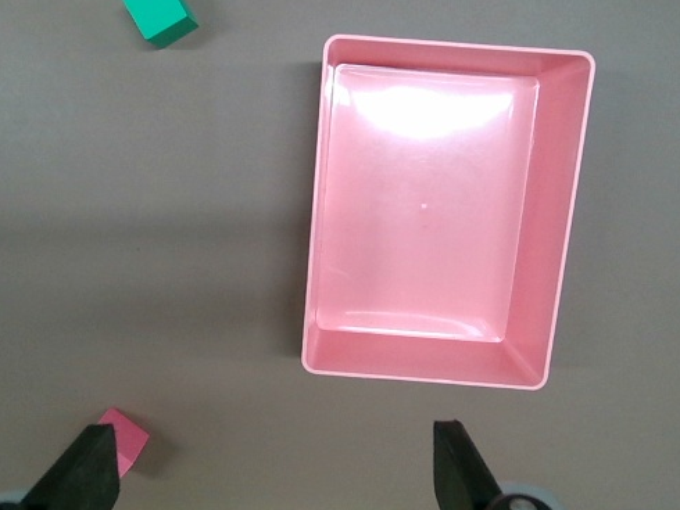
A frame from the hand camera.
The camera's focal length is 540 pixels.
**Question:** Give the depth of the surface at 661,336 relative to the camera.
**Answer:** 0.638 m

**Question:** Along the viewing direction, how far away is the surface at 299,126?
**Answer:** 0.580 m

**Question:** camera to the surface at 489,10 distance pls
**Answer:** 0.558 m

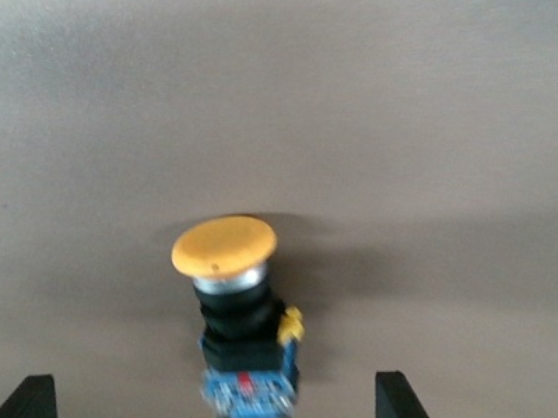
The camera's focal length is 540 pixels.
**Question:** Give the depth of the surface at 72,243 relative to the camera.
**Answer:** 0.224 m

**Question:** Along the viewing direction, how far away is the surface at 192,144?
**Answer:** 0.203 m

**Question:** camera to the surface at 512,126 distance pls
**Answer:** 0.187 m

